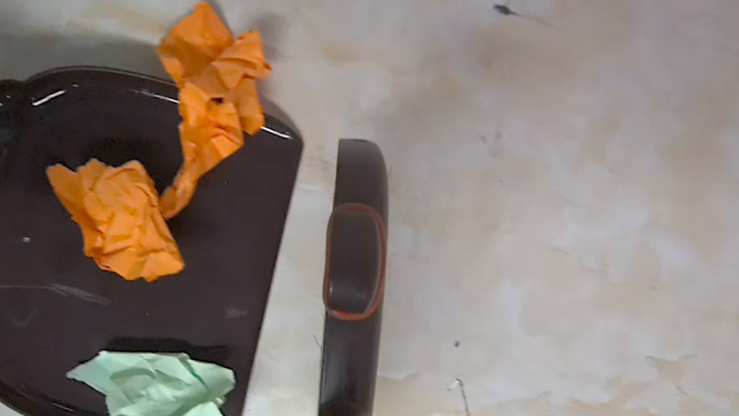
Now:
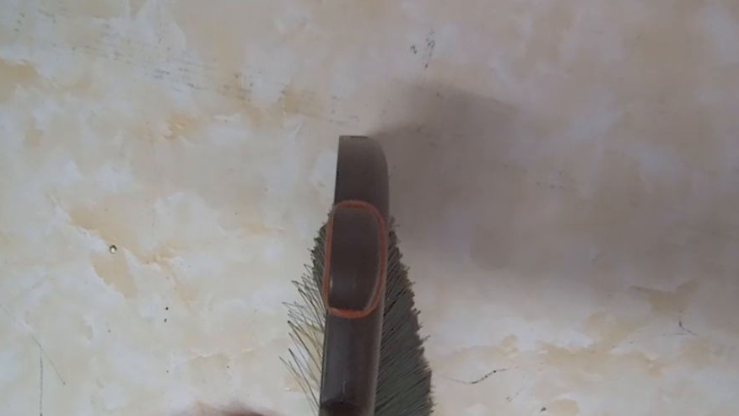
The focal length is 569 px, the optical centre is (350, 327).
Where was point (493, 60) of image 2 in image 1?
[550, 155]
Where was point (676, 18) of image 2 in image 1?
[704, 133]
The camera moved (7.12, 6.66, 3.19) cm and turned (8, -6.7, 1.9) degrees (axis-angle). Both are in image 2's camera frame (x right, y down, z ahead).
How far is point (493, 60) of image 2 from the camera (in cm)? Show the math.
Same point in image 1: (550, 155)
Lens distortion: small, but non-square pixels can throw off triangulation
Depth ~ 25.6 cm
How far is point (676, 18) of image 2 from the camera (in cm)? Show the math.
Same point in image 1: (704, 133)
Lens distortion: small, but non-square pixels can throw off triangulation
Depth ~ 24.8 cm
